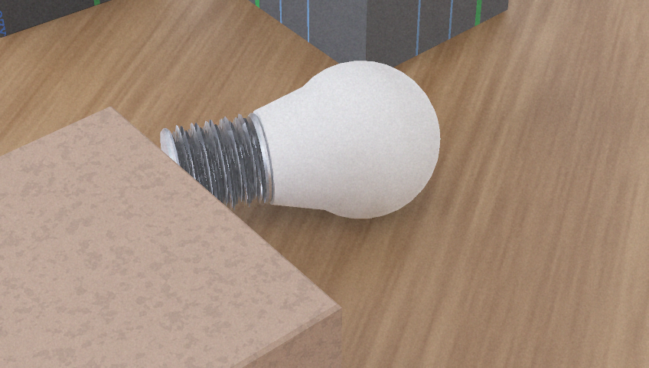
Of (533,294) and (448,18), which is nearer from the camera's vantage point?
(533,294)

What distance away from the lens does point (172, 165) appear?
285 millimetres

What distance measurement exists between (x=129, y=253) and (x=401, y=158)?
0.102 m

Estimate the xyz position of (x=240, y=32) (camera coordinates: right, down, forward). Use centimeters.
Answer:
(-2.8, -5.1, 44.1)

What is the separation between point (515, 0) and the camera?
456 mm

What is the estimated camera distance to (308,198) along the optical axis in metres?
0.351

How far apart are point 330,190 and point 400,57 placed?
0.296ft

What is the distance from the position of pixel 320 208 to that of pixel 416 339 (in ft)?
0.154

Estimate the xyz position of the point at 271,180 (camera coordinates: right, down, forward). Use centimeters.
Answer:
(-1.4, -0.1, 34.7)

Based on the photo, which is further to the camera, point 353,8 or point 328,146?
point 353,8

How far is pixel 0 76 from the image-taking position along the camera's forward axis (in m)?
0.423

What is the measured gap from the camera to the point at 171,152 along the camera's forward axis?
13.42 inches

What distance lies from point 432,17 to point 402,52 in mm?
15

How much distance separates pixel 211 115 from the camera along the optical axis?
1.335 ft

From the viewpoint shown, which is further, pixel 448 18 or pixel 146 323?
pixel 448 18

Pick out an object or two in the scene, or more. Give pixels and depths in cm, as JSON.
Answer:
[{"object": "bulb", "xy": [321, 146], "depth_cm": 34.3}]

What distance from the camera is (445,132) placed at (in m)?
0.400

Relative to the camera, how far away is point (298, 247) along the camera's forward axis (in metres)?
0.362
